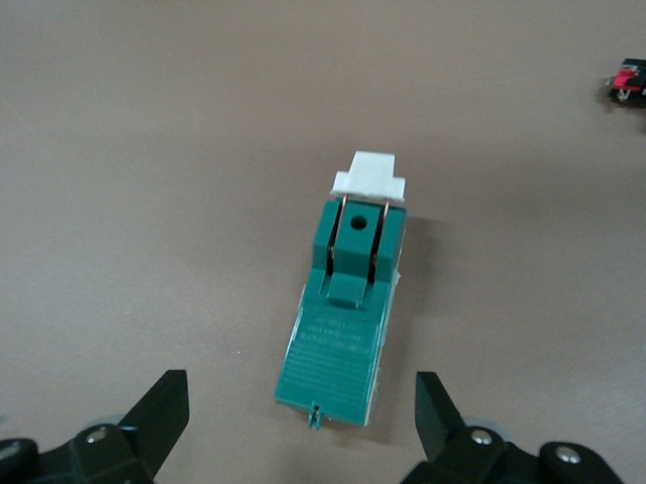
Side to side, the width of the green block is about 4.5 centimeters.
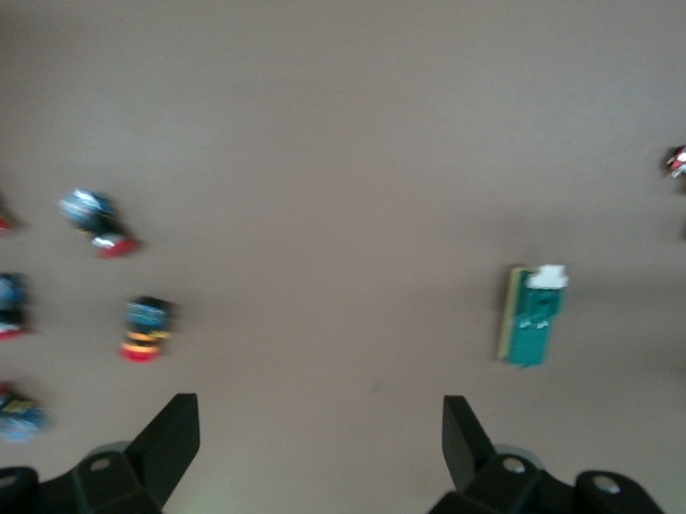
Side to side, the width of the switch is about 5.9 centimeters.
